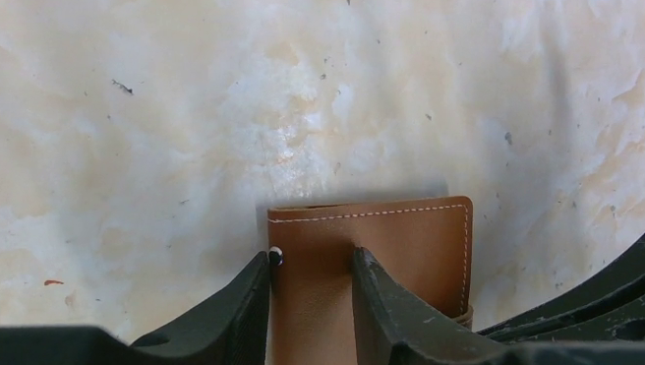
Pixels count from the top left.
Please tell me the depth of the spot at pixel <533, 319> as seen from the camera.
14.7 cm
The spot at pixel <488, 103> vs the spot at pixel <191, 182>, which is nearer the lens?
the spot at pixel <191, 182>
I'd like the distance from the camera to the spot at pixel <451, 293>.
17.3 cm
